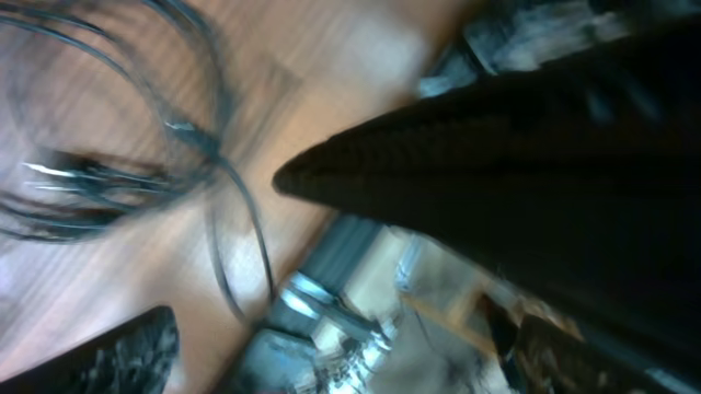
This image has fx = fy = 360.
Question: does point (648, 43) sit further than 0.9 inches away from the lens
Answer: yes

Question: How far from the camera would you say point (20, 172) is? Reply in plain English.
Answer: Roughly 7.9 inches.

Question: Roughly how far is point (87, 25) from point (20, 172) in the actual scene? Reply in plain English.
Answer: Estimated: 3.6 inches.

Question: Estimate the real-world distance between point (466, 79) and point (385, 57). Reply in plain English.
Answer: I'd say 3.1 inches.

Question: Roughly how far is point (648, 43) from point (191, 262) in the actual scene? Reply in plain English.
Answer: 11.2 inches

